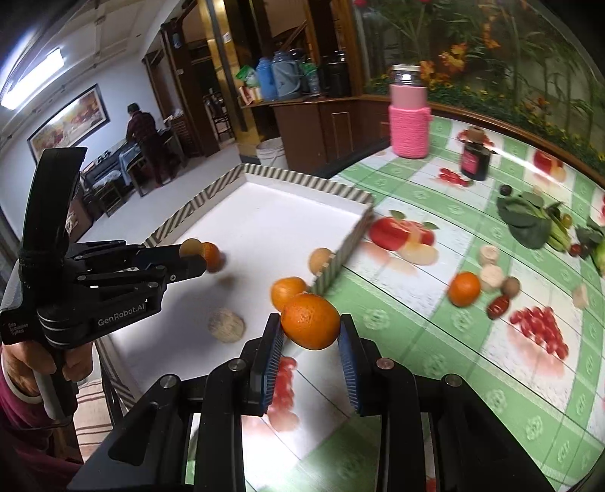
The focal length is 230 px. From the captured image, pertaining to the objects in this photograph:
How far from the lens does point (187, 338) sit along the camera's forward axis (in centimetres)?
19.7

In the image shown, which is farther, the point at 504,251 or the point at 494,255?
the point at 504,251

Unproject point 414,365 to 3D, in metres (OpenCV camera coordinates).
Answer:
(0.083, 0.083, 0.156)

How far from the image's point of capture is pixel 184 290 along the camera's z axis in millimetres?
237

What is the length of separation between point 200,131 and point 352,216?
3709mm

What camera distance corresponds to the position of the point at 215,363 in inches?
7.03

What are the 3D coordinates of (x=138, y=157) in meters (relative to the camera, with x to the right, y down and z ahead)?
(-2.513, -1.527, 2.503)

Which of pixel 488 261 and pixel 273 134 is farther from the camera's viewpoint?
pixel 273 134

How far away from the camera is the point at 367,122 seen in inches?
46.96

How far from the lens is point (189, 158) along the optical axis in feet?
10.956

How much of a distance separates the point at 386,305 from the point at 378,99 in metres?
1.281

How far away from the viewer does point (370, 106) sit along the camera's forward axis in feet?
3.613

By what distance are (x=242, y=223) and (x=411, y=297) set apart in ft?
0.731

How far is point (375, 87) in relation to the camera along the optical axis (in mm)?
1033

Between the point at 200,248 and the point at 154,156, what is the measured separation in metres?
3.298

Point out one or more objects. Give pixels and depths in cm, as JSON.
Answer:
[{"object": "red date", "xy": [498, 305], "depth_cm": 15.5}, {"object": "pink-sleeved jar", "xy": [410, 128], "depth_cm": 34.2}, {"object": "dark jar", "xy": [474, 159], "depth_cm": 29.4}]

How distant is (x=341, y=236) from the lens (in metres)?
0.261

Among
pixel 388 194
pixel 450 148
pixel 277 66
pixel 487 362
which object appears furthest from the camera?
pixel 277 66
